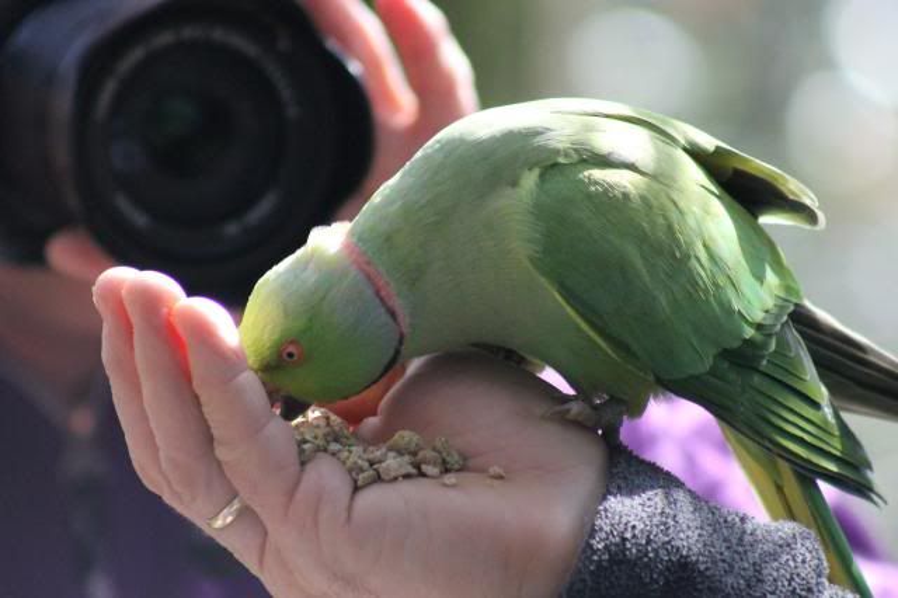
(1) Work out how long the pile of seed at (379, 455) is. Measure in mm.
Solution: 60 millimeters
